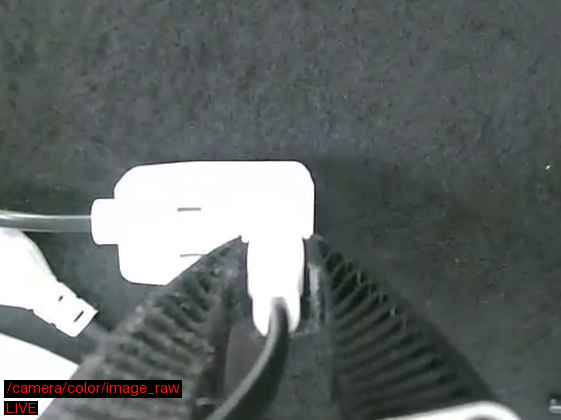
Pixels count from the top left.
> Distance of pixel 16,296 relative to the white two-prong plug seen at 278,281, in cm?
Close to 8.4 centimetres.
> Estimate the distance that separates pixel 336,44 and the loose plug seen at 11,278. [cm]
About 11.2 centimetres, straight-line.
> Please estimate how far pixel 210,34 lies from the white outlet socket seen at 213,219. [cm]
5.0 centimetres or so.
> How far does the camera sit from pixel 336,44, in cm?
About 14.8 centimetres.
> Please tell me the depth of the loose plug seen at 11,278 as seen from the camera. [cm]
The loose plug seen at 11,278 sits about 16.2 centimetres away.
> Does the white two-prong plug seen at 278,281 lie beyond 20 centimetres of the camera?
no
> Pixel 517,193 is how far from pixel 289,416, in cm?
Looks like 9.6 centimetres.
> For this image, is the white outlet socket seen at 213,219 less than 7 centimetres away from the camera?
no
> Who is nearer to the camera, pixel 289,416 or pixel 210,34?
Pixel 210,34 is closer to the camera.
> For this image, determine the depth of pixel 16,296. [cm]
Somewhere near 16.3 centimetres.
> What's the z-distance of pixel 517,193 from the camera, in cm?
Roughly 15.7 centimetres.
